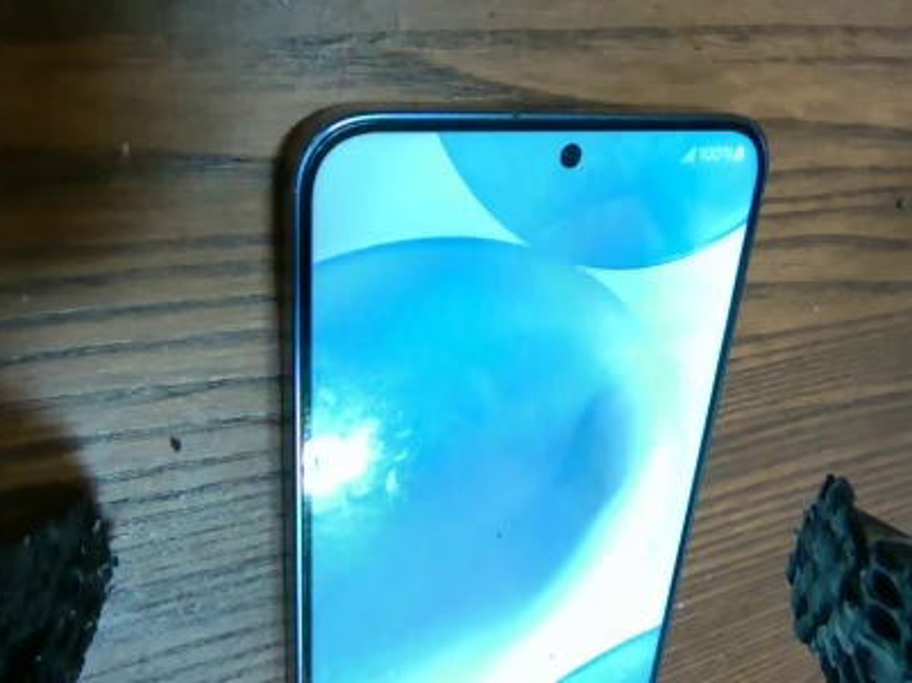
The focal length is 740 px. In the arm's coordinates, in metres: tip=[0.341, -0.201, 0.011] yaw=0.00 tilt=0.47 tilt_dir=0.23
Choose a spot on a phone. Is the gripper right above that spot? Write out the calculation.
Phone: at (516, 411)
Spot straight below the gripper: (409, 476)
Gap right in the picture: about 0.017 m
Gap up in the picture: about 0.007 m
Picture right, in the arm's axes = (cos(yaw), sin(yaw)) = (cos(0.00), sin(0.00)) = (1.000, 0.000)
Picture up, in the arm's axes = (-sin(yaw), cos(yaw)) = (0.000, 1.000)
Move = gap right * picture right + gap up * picture up = 0.017 * (1.000, 0.000) + 0.007 * (0.000, 1.000) = (0.017, 0.007) m
Goal = tip + move = (0.341, -0.201) + (0.017, 0.007) = (0.358, -0.194) m
Distance to move = sqrt(0.017^2 + 0.007^2) = 0.018 m
Lined up (within 0.02 m)? 0.018 < 0.02, so yes
